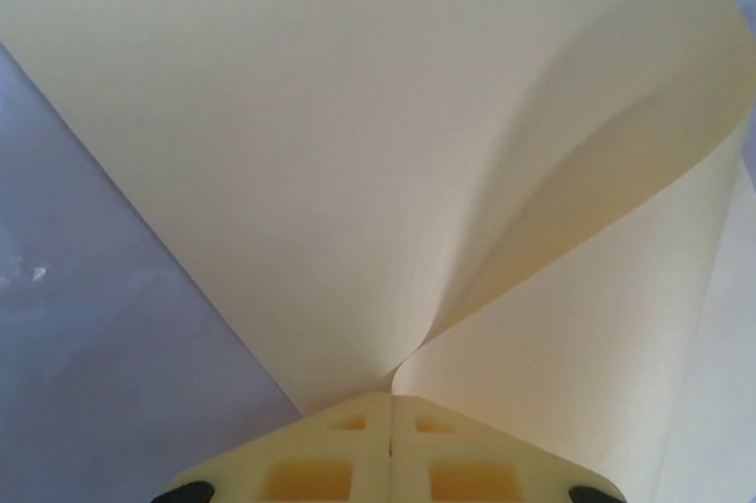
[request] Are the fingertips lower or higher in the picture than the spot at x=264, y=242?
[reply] lower
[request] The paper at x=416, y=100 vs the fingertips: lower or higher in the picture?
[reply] higher
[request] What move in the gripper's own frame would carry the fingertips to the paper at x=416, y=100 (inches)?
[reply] right: 0.1, up: 1.9, forward: 0.7
